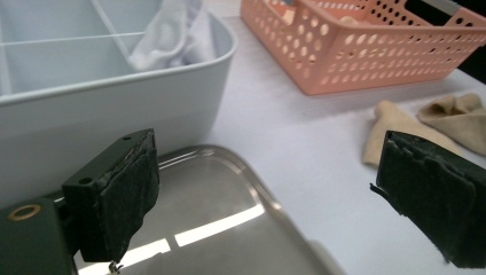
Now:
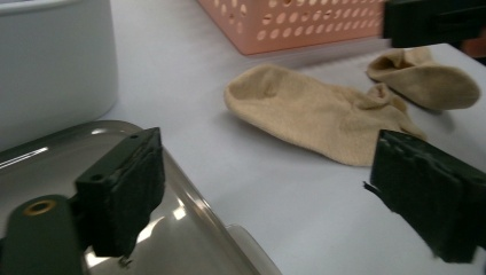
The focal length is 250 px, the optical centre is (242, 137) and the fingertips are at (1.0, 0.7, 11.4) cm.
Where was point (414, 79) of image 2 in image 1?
[466, 125]
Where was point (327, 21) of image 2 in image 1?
[381, 69]
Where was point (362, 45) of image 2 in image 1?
[413, 90]
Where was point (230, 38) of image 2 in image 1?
[295, 80]
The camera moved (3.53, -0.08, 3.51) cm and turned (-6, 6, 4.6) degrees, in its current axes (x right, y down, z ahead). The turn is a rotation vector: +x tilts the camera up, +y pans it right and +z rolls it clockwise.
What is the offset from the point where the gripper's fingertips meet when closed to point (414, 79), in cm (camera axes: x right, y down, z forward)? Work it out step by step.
Match in image 1: (466, 125)
Lens distortion: small
With the camera's turn undone = (466, 125) rotated by (6, -6, -4.6) degrees = (423, 85)
Parallax in x = 423 - 414 = 9 px, too small to triangulate
Depth ~ 24.2 cm
Right of the camera ~ 16.8 cm
Down from the camera ~ -5.7 cm
From the fingertips = (right, down, depth) - fingertips = (16.8, -5.7, 24.2) - (1.0, 0.7, 11.4) = (15.8, -6.4, 12.8) cm
Would closing now pinch that exact spot? no
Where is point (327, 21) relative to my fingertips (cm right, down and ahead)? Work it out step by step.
Match in image 1: (381, 69)
Lens distortion: small, but the shift is too small to rely on once the turn is undone
Depth ~ 25.0 cm
Right of the camera ~ 8.5 cm
Down from the camera ~ -11.8 cm
From the fingertips = (right, down, depth) - fingertips = (8.5, -11.8, 25.0) - (1.0, 0.7, 11.4) = (7.5, -12.5, 13.6) cm
Would closing now pinch that exact spot? no
